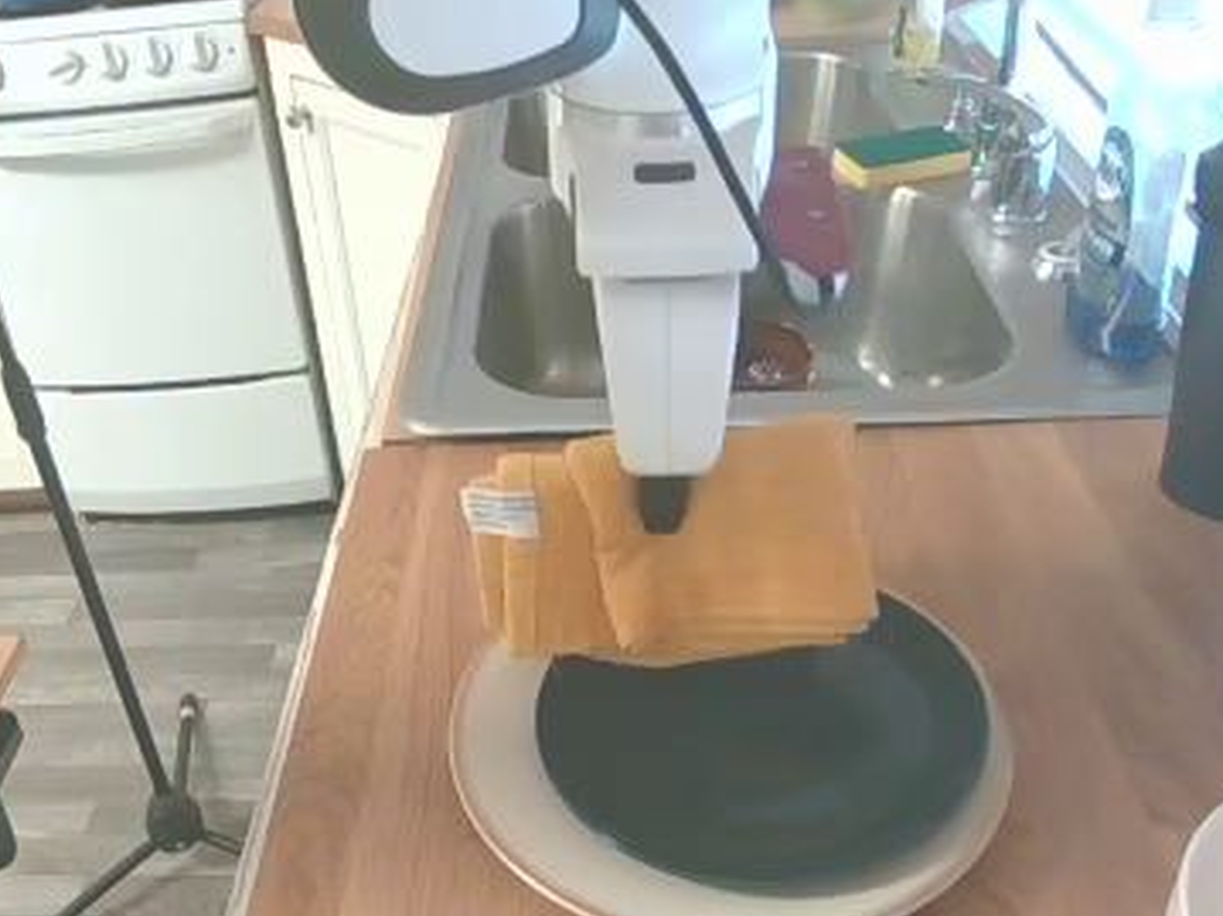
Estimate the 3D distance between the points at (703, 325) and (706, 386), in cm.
2.3
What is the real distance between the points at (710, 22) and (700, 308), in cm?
9.8
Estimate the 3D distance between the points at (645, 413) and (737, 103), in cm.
11.7
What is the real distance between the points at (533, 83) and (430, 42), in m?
0.039
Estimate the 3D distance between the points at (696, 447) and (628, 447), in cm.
2.5
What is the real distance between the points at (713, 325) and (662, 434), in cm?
4.5
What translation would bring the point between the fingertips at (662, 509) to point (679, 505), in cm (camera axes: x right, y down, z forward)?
0.5, -0.3, -1.8
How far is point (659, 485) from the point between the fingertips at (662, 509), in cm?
3.0
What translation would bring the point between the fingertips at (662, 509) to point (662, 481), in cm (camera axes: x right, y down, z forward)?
-0.4, -1.4, -2.8
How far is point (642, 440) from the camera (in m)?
0.485
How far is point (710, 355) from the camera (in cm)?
46.6
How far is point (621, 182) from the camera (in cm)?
47.3
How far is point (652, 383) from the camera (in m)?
0.473
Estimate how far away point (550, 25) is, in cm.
43.3
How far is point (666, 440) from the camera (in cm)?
48.3
